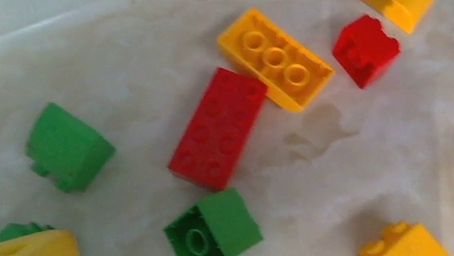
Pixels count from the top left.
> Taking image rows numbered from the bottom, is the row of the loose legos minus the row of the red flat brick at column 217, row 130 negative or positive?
positive
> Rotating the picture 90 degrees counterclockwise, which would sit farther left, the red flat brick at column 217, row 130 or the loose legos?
the loose legos
